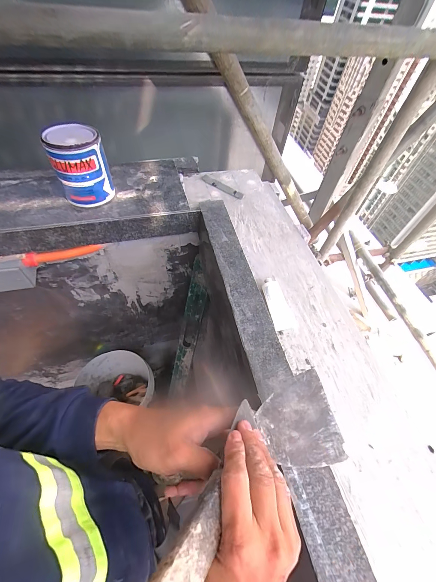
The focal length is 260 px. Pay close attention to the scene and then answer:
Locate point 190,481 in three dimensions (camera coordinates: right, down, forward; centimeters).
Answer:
(-2.7, 18.8, 25.5)

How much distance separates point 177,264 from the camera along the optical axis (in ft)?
2.477

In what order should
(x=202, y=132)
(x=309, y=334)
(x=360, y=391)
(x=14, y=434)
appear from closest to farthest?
(x=14, y=434) → (x=360, y=391) → (x=309, y=334) → (x=202, y=132)

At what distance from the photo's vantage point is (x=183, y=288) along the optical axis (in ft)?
2.829

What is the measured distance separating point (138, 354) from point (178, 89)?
39.33 inches

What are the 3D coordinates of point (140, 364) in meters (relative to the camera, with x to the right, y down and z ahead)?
(-0.342, 0.323, 1.138)

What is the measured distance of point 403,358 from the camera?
1.436 m

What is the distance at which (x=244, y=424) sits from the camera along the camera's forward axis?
256mm

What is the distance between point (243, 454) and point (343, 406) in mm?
227

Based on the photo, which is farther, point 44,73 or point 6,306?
point 6,306

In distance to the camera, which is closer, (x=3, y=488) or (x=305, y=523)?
(x=3, y=488)

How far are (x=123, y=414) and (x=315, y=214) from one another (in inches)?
53.58

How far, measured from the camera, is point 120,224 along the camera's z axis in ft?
1.809

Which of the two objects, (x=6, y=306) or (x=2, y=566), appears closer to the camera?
(x=2, y=566)

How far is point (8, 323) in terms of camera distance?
78.3 centimetres

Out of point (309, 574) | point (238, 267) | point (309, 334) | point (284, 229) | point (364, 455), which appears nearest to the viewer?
point (364, 455)

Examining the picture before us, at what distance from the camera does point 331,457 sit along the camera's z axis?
27.0 cm

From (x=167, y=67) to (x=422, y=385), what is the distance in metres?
1.777

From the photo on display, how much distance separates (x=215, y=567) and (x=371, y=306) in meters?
1.639

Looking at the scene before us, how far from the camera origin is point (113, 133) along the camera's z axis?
2.682ft

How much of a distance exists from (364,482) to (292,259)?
0.376 m

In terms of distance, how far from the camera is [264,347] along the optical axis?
1.319 feet

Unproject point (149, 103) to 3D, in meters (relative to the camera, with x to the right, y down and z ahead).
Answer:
(-0.198, -0.537, 0.739)
